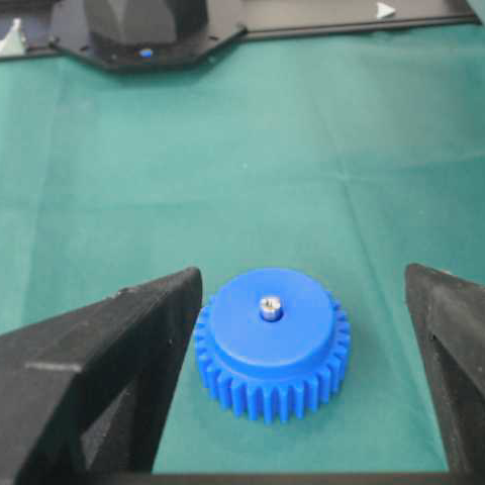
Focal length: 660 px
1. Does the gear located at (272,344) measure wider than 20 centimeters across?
no
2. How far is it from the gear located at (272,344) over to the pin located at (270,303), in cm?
2.6 centimeters
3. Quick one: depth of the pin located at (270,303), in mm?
376 millimeters
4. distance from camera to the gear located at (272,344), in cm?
36.2 centimeters
